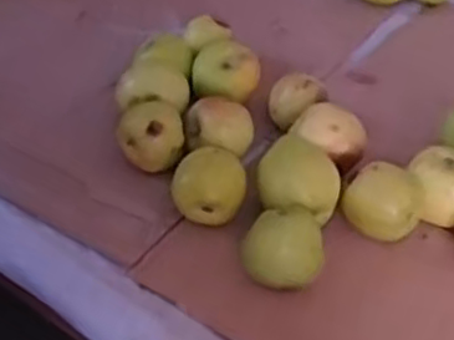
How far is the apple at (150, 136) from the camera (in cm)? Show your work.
Edge pixels: (150, 100), (150, 173)
Physical size ≈ 6.4 cm
Size in pixels = 173 - 100 = 73 px
Focal length ≈ 800 px
Distance from the camera = focal length · physical size / size in pixels = 800 · 6.4 / 73 = 70.1 cm
